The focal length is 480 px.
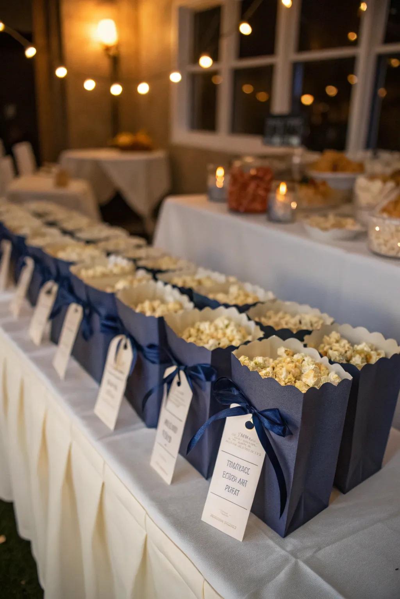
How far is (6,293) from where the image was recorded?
1.50 metres

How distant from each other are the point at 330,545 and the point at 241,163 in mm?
1390

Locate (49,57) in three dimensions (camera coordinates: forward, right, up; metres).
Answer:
(5.14, -1.62, 2.62)

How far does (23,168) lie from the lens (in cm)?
463

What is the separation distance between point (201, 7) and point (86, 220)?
3.40 m

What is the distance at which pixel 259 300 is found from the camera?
0.97 meters

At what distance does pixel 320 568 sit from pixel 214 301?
0.47 m

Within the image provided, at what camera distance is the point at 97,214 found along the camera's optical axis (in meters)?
4.10

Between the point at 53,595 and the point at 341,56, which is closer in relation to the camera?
the point at 53,595

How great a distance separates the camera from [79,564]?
92 centimetres

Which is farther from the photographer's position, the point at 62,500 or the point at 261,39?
the point at 261,39

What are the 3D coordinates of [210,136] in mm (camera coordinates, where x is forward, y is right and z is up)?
(4309, 94, 1478)

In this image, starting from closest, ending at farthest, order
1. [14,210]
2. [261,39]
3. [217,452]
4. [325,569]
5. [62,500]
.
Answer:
[325,569], [217,452], [62,500], [14,210], [261,39]

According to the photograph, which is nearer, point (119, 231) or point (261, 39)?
point (119, 231)

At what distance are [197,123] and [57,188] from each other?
1708mm

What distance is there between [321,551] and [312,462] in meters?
0.11

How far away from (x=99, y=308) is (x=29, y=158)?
4219 mm

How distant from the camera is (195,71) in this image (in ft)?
14.6

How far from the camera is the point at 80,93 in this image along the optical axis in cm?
511

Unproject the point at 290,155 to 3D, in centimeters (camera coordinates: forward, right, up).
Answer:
(303, 57, 92)

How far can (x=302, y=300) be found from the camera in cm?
128

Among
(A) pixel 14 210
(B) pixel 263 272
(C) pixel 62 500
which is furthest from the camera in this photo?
(A) pixel 14 210

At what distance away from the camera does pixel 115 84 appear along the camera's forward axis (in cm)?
229
